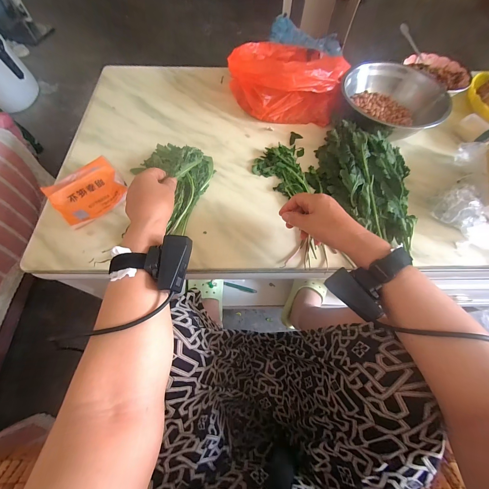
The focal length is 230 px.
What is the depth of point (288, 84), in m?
0.524
